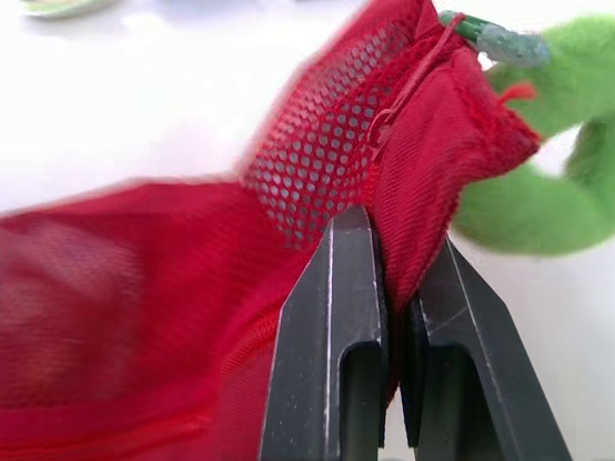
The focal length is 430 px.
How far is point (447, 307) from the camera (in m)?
0.06
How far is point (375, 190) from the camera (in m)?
0.09
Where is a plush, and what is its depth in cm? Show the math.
Location: (610, 80)
Endpoints: (564, 252), (578, 19)
Size in the image = √((578 - 564)² + (252 - 19)²) = 233 px
Physical size ≈ 5.9 cm
Distance = focal length × physical size / size in the image = 430 × 5.9 / 233 = 10.9 cm
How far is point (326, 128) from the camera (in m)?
0.13
